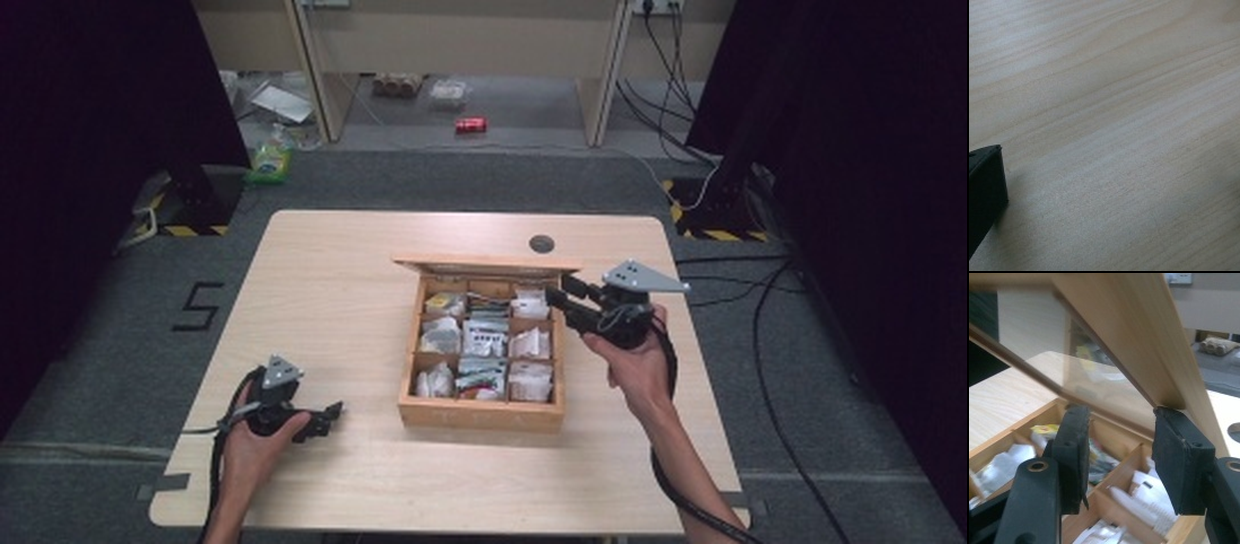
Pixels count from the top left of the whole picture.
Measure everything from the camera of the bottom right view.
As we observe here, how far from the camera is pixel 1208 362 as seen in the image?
1.786 meters

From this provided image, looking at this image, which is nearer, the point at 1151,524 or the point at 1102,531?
the point at 1151,524

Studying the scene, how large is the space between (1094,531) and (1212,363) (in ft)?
5.822

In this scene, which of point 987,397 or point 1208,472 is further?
point 987,397

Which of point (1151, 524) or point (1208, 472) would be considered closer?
point (1208, 472)

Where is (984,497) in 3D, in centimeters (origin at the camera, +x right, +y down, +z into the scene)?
(-11.0, 8.1, 22.1)

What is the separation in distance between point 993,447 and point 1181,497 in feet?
0.834

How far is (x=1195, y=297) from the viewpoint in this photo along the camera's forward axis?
1.423 m

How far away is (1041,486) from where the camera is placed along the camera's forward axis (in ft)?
0.196

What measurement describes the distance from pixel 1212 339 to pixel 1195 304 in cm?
60.2

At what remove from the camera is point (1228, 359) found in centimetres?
179.1

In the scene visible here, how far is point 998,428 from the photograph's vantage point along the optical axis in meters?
0.425

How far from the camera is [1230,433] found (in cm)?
36.4

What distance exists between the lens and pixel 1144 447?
247 millimetres

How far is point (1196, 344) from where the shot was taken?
6.649ft

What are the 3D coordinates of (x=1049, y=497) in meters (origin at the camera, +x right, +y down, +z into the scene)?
(-0.013, 0.021, 0.057)

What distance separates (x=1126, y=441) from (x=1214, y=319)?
4.701 feet

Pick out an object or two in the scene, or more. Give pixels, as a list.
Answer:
- glass lid (1132, 341)
